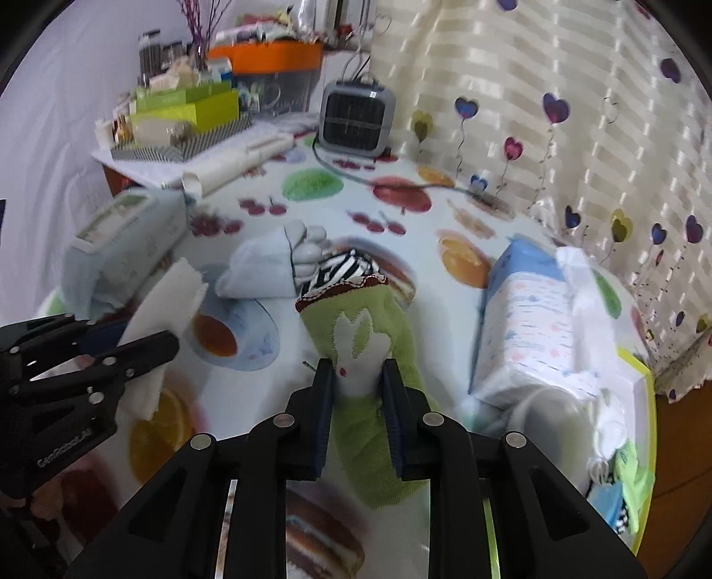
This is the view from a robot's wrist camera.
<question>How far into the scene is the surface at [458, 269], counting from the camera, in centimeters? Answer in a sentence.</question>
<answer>The surface at [458, 269] has a depth from the camera of 27.2 cm.</answer>
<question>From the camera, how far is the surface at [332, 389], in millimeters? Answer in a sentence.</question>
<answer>The range from the camera to the surface at [332, 389] is 106 mm.</answer>
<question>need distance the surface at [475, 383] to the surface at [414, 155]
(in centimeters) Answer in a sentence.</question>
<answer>A string stretched from the surface at [475, 383] to the surface at [414, 155] would measure 51.2 cm.</answer>
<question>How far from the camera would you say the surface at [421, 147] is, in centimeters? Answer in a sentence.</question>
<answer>The z-distance from the camera to the surface at [421, 147] is 50.9 cm.</answer>
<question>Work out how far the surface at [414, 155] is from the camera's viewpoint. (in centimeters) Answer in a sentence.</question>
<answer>The surface at [414, 155] is at a depth of 52.8 cm.</answer>
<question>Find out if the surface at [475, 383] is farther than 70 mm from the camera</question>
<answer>Yes</answer>
